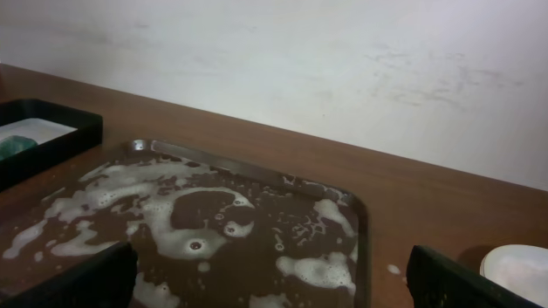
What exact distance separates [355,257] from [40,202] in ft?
1.268

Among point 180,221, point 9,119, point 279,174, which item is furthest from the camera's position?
point 9,119

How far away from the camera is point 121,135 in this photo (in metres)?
0.527

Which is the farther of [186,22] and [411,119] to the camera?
[186,22]

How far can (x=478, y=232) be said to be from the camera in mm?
406

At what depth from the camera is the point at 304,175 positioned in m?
0.484

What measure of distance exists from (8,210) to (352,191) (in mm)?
459

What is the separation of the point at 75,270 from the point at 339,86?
0.565 metres

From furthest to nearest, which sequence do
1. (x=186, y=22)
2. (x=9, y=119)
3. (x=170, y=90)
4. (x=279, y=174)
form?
(x=170, y=90), (x=186, y=22), (x=9, y=119), (x=279, y=174)

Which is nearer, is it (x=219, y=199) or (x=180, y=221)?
(x=180, y=221)

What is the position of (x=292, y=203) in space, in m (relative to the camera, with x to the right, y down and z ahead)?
(0.026, 0.071, 0.403)

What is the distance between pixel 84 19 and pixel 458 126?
0.883m

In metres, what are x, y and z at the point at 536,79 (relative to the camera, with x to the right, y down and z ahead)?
(0.445, -0.126, 0.482)

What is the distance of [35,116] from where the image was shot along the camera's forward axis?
52.8 cm

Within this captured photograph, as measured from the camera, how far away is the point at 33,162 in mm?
383

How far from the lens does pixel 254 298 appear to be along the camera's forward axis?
0.267 meters

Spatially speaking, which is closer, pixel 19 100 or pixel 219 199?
pixel 219 199

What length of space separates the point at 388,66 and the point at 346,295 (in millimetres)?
423

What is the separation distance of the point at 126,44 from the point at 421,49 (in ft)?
2.140

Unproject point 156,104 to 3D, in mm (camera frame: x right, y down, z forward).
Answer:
(-288, -122, 690)

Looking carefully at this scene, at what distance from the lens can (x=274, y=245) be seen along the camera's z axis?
13.00 inches

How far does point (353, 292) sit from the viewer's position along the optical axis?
286 millimetres

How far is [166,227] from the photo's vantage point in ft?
1.096
